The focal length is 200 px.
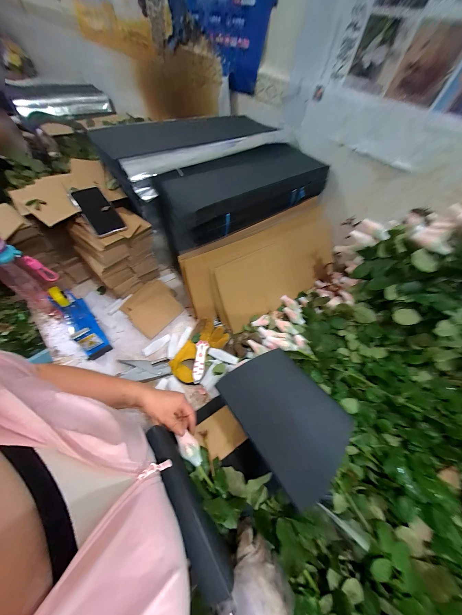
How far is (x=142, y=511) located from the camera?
20.2 centimetres

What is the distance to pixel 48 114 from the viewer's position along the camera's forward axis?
1254 mm

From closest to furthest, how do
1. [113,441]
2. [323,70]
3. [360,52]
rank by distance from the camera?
[113,441] → [360,52] → [323,70]

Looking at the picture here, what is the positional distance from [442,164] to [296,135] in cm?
48.3

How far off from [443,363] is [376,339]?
0.145 m

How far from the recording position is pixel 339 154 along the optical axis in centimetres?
66.7

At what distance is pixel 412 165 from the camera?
1.807 feet

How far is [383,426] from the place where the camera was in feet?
1.537

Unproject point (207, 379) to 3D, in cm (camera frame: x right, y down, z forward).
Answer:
(-6.4, 19.7, 53.7)

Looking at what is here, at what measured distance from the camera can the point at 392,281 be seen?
540mm

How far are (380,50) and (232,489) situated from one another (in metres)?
1.061

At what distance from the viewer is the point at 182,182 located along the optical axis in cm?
51.9

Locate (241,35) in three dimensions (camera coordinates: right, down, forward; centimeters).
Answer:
(3.8, -99.6, 72.1)

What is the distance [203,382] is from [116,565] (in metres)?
0.366

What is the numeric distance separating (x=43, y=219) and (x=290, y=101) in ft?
2.834

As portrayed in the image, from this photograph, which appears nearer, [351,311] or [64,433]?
[64,433]

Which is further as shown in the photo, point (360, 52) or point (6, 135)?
point (6, 135)

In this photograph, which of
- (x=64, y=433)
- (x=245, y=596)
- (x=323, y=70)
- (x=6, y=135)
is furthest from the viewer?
(x=6, y=135)

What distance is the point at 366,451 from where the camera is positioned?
1.385ft

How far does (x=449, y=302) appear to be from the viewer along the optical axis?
0.479 meters

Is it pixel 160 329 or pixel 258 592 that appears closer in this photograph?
pixel 258 592

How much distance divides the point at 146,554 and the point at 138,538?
14mm

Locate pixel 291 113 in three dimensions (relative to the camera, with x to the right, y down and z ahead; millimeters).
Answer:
(218, -695, 706)
